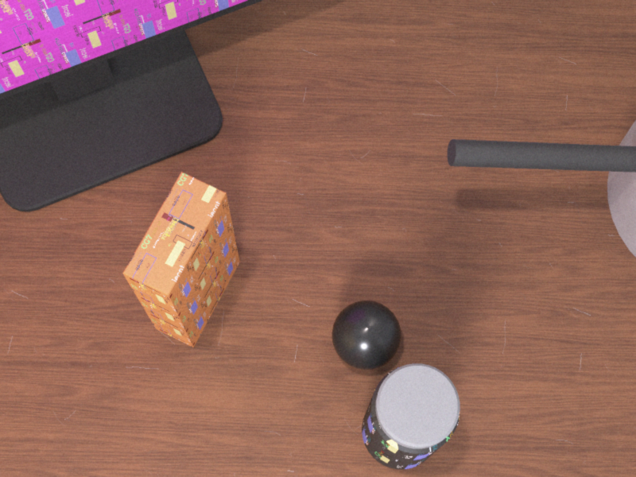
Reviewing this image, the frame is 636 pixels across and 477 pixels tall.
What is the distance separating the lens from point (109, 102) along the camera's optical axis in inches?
38.30

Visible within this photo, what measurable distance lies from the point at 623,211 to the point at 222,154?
0.376 m

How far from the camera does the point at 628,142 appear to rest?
0.907 m

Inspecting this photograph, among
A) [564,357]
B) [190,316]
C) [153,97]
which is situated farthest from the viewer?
[153,97]

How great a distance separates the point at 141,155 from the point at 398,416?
373 mm

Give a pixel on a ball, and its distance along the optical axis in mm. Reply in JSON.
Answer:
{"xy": [366, 335], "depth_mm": 855}

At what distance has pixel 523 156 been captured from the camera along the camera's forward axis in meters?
0.828

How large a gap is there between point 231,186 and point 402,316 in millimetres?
202

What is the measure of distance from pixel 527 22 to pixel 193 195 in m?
0.439

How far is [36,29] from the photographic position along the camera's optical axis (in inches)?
32.63

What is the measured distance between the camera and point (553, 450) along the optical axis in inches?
34.91

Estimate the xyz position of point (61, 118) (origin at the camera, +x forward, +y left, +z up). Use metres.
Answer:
(0.966, 0.244, 0.114)

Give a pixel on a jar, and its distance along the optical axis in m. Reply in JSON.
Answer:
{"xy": [410, 416], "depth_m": 0.744}

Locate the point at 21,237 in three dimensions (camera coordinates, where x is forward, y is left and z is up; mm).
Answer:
(940, 275, 1)

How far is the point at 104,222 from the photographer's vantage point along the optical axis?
94.5 centimetres

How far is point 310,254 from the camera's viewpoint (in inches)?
36.97

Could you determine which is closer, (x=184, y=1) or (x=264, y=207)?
(x=184, y=1)

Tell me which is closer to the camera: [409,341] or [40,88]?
[409,341]

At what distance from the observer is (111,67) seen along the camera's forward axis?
98.4 centimetres
